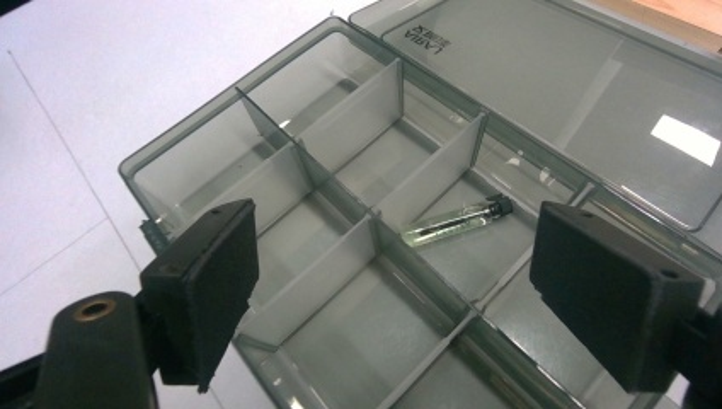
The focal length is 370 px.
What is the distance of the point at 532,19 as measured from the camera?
0.741 feet

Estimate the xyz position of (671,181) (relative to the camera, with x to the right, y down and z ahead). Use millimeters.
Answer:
(145, -11, 170)

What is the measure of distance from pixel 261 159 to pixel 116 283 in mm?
94

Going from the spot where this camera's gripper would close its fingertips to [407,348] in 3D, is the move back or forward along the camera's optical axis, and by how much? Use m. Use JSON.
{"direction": "forward", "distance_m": 0.038}

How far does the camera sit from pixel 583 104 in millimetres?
195

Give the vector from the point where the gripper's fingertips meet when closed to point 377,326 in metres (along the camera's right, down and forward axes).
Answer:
(-0.002, 0.043, 0.043)

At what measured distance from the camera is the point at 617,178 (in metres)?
0.17

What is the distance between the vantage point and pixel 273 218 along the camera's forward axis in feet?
0.59

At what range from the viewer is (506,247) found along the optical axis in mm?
164

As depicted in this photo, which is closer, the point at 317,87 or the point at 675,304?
the point at 675,304

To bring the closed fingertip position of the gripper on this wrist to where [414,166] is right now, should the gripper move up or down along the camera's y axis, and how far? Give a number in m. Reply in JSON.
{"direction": "up", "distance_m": 0.028}

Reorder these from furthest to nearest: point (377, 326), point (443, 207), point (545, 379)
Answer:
point (443, 207) > point (377, 326) > point (545, 379)

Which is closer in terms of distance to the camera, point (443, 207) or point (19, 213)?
point (443, 207)

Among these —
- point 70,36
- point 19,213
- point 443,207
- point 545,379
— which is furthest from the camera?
point 70,36

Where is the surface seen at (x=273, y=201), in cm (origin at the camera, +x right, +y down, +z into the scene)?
(-4.0, -0.2, 17.1)

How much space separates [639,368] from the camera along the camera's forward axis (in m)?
0.07

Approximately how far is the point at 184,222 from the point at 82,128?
0.371 ft

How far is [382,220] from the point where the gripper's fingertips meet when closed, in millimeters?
22

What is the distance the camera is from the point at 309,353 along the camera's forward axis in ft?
0.51

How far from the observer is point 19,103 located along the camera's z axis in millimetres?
251

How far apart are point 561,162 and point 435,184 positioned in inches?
1.97

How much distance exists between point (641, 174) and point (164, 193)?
0.752ft

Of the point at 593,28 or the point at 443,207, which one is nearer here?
the point at 443,207

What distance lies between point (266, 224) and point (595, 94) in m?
0.18

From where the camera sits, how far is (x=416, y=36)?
227 millimetres

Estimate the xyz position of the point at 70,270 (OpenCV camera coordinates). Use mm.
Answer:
(-148, 33, 187)

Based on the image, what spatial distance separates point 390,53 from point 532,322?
0.444 ft
